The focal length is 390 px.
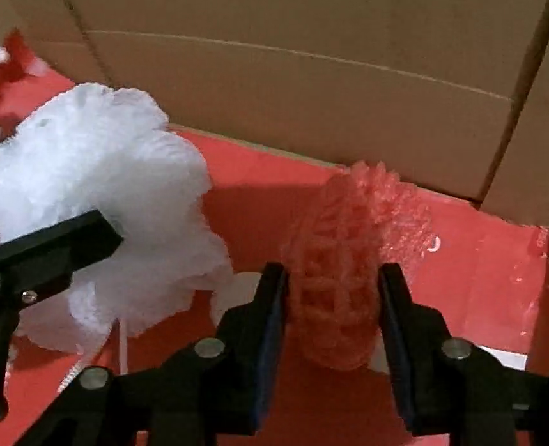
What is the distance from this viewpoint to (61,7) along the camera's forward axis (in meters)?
0.163

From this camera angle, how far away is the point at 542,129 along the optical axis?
107 millimetres

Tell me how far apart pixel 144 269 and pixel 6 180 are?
6.2cm

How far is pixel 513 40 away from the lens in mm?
87

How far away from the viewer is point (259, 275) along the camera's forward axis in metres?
0.171

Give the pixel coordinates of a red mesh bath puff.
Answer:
(349, 264)

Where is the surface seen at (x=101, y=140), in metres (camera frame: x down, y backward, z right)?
(-0.028, -0.131, -0.064)

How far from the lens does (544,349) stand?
12.9cm

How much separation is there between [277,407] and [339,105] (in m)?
0.124

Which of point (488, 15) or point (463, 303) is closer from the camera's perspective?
point (488, 15)

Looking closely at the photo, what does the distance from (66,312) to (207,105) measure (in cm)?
11.8

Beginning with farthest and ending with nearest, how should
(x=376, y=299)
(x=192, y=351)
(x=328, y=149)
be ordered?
(x=328, y=149)
(x=376, y=299)
(x=192, y=351)

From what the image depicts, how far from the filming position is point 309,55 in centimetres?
13.1

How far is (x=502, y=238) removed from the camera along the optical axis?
6.09 inches

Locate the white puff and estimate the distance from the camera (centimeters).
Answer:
(107, 193), 12.8 centimeters

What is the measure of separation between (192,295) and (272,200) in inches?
2.32

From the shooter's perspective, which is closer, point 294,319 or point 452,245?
point 294,319

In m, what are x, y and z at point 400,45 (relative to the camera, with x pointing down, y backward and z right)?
(-0.055, -0.109, 0.039)

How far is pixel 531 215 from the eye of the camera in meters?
0.147
